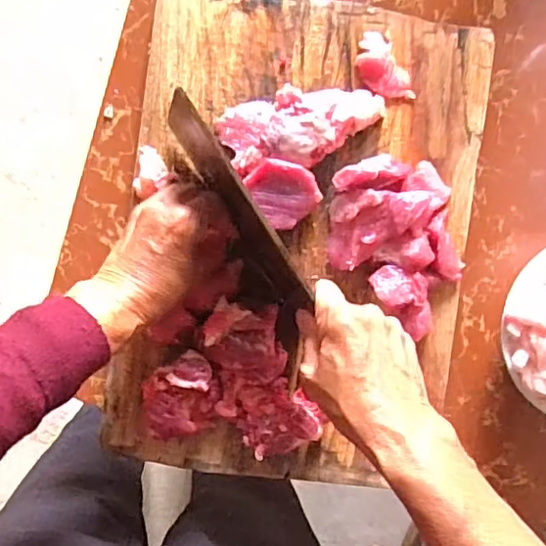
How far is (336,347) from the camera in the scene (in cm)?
34.3

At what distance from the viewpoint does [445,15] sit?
1.599ft

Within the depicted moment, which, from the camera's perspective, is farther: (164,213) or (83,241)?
(83,241)

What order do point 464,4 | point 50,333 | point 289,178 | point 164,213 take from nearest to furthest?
point 50,333 → point 164,213 → point 289,178 → point 464,4

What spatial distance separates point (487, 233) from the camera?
0.499 meters

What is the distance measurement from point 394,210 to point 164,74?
0.208m

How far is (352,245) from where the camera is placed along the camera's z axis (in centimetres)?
44.8

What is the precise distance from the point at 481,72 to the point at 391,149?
0.098m

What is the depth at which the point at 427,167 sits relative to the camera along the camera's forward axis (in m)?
0.458

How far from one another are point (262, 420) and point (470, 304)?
0.209 meters

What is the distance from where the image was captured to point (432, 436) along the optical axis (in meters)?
0.326

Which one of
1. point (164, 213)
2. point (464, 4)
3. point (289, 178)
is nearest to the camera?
point (164, 213)

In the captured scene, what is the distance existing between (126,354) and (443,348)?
0.259 metres

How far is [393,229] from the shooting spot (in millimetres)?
445

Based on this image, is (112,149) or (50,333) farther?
(112,149)

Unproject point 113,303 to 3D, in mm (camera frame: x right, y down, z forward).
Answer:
(-100, 19, 362)

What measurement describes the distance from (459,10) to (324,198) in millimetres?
201

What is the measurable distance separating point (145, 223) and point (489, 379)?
32.7cm

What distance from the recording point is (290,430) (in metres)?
0.433

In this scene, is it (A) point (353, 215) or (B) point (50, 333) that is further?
(A) point (353, 215)

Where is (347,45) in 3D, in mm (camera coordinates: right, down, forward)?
(60, -182, 460)

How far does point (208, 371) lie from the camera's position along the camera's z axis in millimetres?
440

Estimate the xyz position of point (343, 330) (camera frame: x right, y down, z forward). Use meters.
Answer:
(0.042, 0.034, 0.343)
